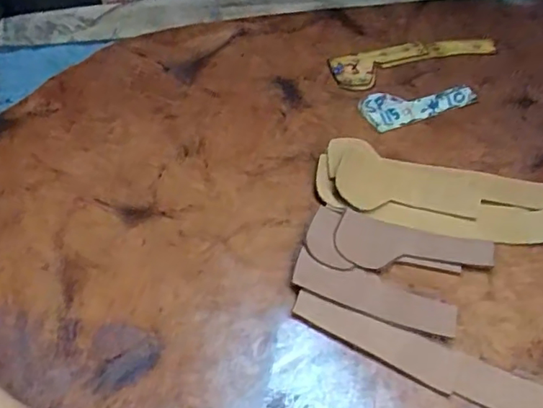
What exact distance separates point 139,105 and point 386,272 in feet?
1.020

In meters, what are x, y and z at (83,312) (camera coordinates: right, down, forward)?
(-0.147, 0.085, 0.438)

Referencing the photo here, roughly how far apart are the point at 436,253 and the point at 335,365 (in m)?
0.135

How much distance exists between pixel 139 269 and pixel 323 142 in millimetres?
220

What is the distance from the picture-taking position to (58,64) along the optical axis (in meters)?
0.632

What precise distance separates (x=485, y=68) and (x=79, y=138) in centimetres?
45.3

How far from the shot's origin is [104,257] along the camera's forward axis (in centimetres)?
46.9

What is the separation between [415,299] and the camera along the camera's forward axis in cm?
44.8

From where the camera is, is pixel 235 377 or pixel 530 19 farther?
pixel 530 19

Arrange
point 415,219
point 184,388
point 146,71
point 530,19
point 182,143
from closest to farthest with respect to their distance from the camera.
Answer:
point 184,388 → point 415,219 → point 182,143 → point 146,71 → point 530,19

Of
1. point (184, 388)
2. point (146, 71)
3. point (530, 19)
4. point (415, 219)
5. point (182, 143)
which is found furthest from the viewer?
point (530, 19)

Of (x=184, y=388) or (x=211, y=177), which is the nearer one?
(x=184, y=388)

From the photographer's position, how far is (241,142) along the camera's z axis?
56.0cm

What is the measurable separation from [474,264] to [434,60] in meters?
0.276

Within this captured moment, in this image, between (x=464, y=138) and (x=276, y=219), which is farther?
(x=464, y=138)

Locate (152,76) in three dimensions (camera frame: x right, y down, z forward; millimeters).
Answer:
(-132, -142, 622)

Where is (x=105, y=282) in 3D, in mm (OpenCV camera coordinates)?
(-135, 64, 456)

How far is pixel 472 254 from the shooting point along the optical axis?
0.476 metres

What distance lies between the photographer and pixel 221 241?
0.483 meters

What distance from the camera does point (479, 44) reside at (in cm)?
67.0

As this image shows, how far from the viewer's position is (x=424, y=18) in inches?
26.96

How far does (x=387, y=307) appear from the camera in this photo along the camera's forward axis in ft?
1.443

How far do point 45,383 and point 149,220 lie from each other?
6.21 inches
